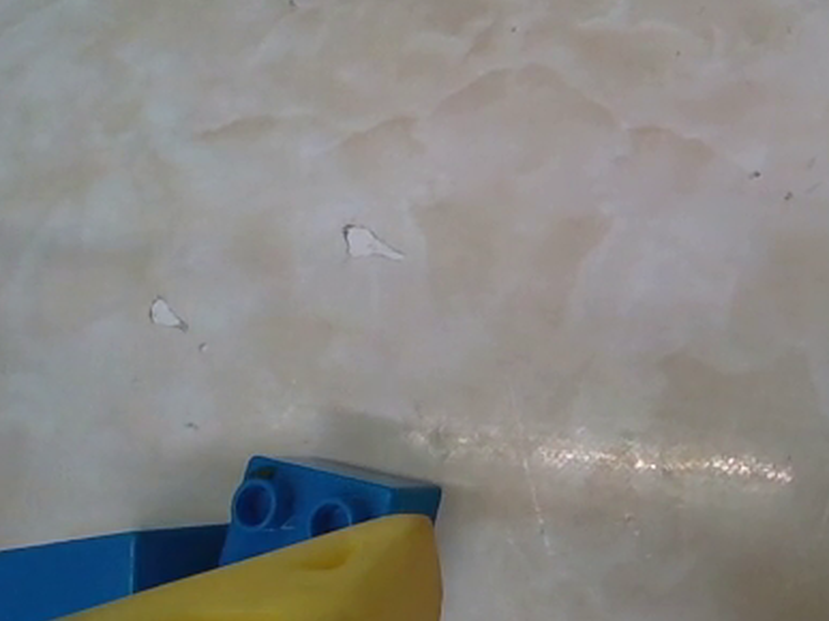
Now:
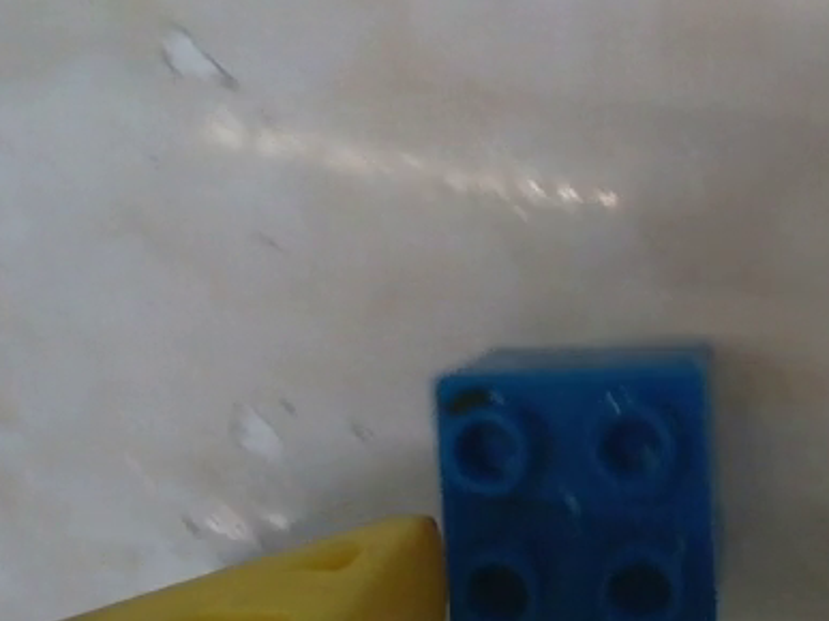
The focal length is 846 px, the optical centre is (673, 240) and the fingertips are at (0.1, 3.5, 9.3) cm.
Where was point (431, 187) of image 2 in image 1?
[290, 382]
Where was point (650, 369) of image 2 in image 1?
[379, 479]
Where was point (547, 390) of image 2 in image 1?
[307, 476]
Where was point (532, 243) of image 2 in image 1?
[346, 411]
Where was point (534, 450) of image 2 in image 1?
[280, 511]
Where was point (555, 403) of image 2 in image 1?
[309, 486]
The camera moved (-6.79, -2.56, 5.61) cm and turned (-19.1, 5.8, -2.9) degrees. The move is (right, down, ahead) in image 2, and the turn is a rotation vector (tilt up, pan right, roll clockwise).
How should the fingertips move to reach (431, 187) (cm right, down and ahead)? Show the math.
Same point in image 1: (290, 382)
Lens distortion: small
With the camera's turn undone = (290, 382) rotated by (19.1, -5.8, 2.9) degrees = (179, 74)
Shift in x = 179 - 431 = -252 px
Pixels from centre = 179 - 673 = -494 px
Depth = (focal length · move right - pixels from centre · move ahead) / shift = (846 · (-6.79) - (-494) · 5.61) / (-252) = (-5744.34 - (-2771.34)) / (-252) = -2973 / (-252) = 11.8 cm
Right of the camera = (x - centre x) · depth / focal length = (431 - 673) · 11.8 / 846 = -3.4 cm
Down from the camera = (y - centre y) · depth / focal length = (187 - 240) · 11.8 / 846 = -0.7 cm
From the fingertips = (right, down, depth) - fingertips = (-3.4, -0.7, 11.8) - (0.1, 3.5, 9.3) = (-3.5, -4.2, 2.5) cm
Would closing now pinch that exact spot? no
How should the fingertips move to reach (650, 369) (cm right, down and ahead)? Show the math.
Same point in image 1: (379, 479)
Lens distortion: small
With the camera's turn undone = (379, 479) rotated by (19.1, -5.8, 2.9) degrees = (286, 177)
Shift in x = 286 - 650 = -364 px
Pixels from centre = 286 - 673 = -387 px
Depth = (focal length · move right - pixels from centre · move ahead) / shift = (846 · (-6.79) - (-387) · 5.61) / (-364) = (-5744.34 - (-2171.07)) / (-364) = -3573.27 / (-364) = 9.8 cm
Right of the camera = (x - centre x) · depth / focal length = (650 - 673) · 9.8 / 846 = -0.3 cm
Down from the camera = (y - centre y) · depth / focal length = (369 - 240) · 9.8 / 846 = 1.5 cm
From the fingertips = (right, down, depth) - fingertips = (-0.3, 1.5, 9.8) - (0.1, 3.5, 9.3) = (-0.4, -2.0, 0.5) cm
Would closing now pinch that exact spot? maybe
